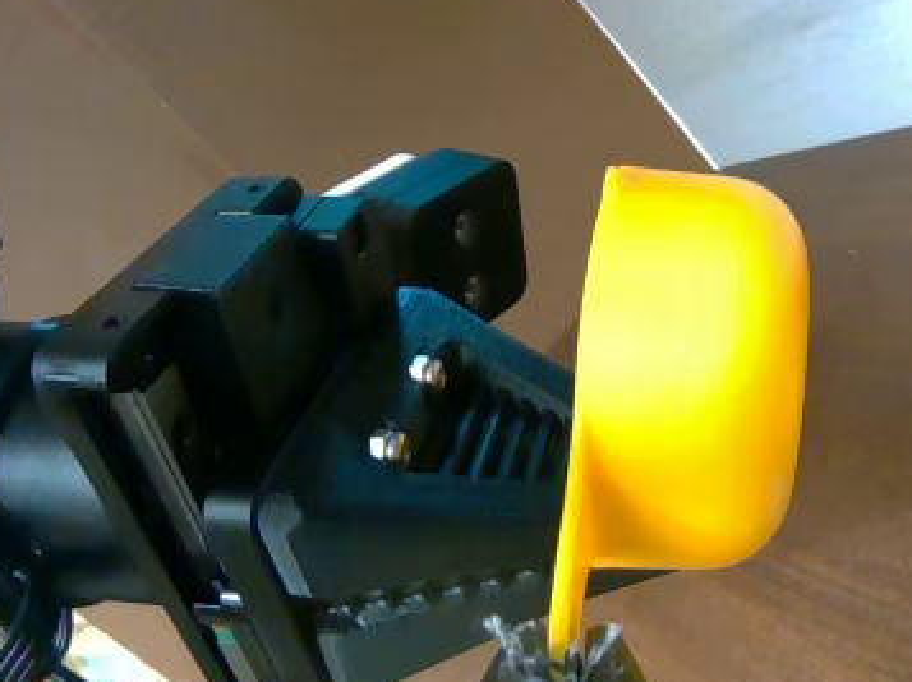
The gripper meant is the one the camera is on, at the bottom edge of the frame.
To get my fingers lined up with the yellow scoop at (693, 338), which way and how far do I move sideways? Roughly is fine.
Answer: For the fingers to line up with the yellow scoop at (693, 338), the hand should shift 14 millimeters to the right.
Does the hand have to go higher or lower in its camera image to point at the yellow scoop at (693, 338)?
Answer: In my own camera frame, to point at the yellow scoop at (693, 338) I have to go up.
